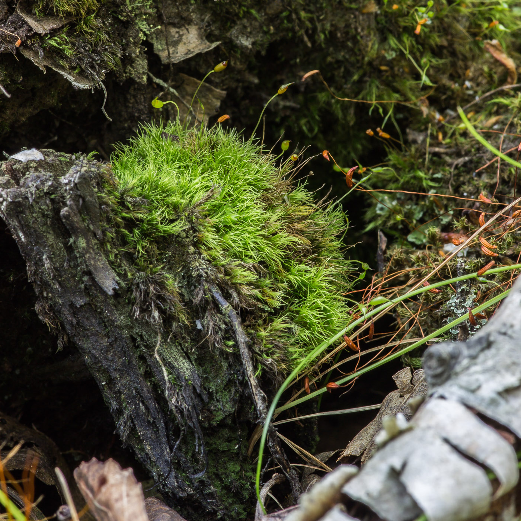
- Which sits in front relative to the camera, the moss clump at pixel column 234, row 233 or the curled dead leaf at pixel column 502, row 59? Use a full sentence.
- Between the curled dead leaf at pixel column 502, row 59 and the moss clump at pixel column 234, row 233, the nearer to the camera turns out to be the moss clump.
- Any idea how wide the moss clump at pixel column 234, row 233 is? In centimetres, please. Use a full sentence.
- The width of the moss clump at pixel column 234, row 233 is 2.9 centimetres.
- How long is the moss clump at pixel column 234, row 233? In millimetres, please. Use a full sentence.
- Judging from the image, the moss clump at pixel column 234, row 233 is about 41 millimetres long.
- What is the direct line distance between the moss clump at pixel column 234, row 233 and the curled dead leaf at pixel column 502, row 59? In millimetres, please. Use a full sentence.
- The segment joining the moss clump at pixel column 234, row 233 and the curled dead leaf at pixel column 502, row 59 has a length of 70 millimetres.
